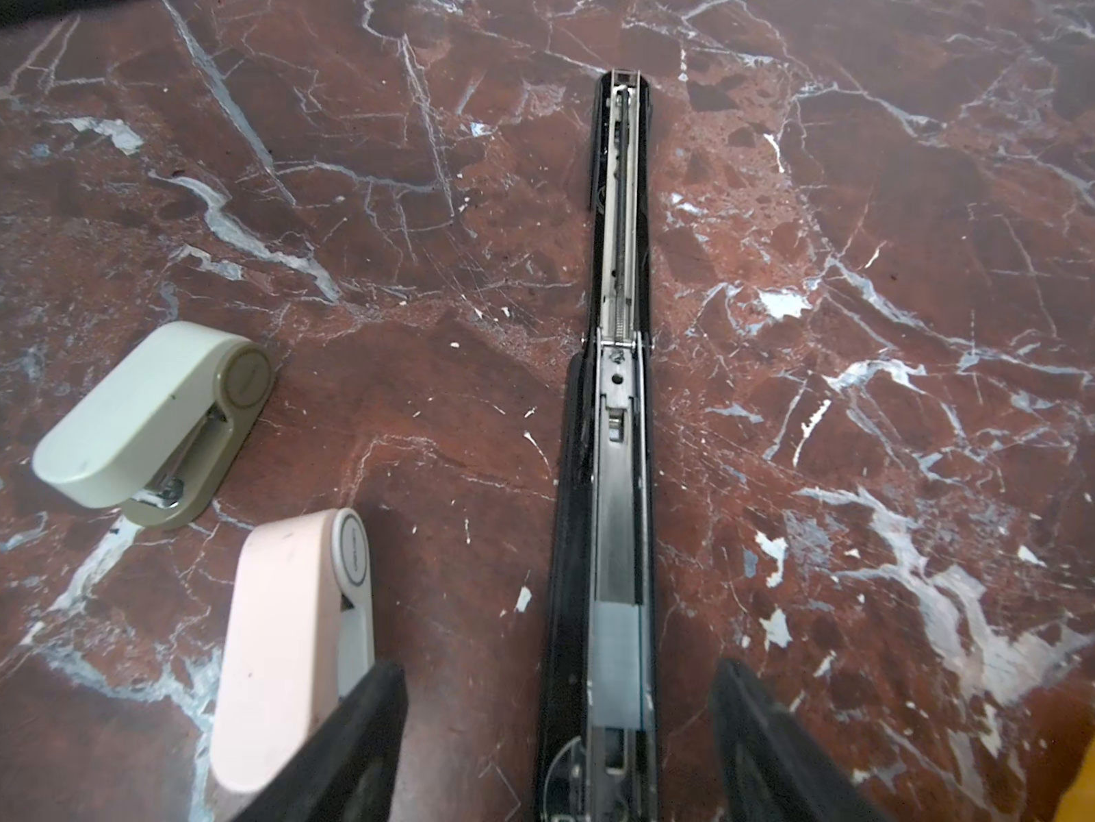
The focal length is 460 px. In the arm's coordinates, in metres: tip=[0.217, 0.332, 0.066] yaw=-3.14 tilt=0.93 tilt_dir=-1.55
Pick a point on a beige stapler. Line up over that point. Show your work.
Beige stapler: at (144, 446)
Spot straight below the gripper: (552, 673)
Error right in the image ≈ -0.121 m
Error up in the image ≈ 0.058 m
Image right, in the arm's axes = (cos(yaw), sin(yaw)) = (cos(-3.14), sin(-3.14)) = (-1.000, -0.002)
Image up, in the arm's axes = (-sin(yaw), cos(yaw)) = (0.002, -1.000)
Move = error right × image right + error up × image up = -0.121 × (-1.000, -0.002) + 0.058 × (0.002, -1.000) = (0.121, -0.058) m
Target = tip + move = (0.217, 0.332) + (0.121, -0.058) = (0.338, 0.274) m
Length of the move = √(0.121² + (-0.058)²) = 0.134 m
Lined up already (within 0.02 m)? 0.134 ≥ 0.02, so no
